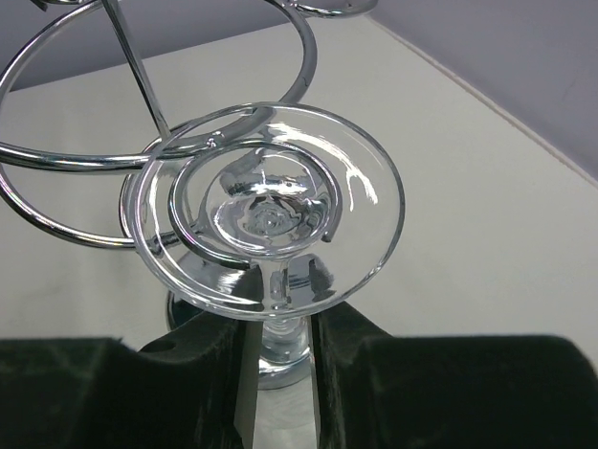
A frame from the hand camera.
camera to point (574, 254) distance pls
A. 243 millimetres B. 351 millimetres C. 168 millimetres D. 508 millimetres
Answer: B
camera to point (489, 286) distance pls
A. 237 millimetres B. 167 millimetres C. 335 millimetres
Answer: C
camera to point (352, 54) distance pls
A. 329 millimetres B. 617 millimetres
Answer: B
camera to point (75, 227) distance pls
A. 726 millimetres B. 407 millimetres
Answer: B
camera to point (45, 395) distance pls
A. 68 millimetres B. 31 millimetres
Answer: B
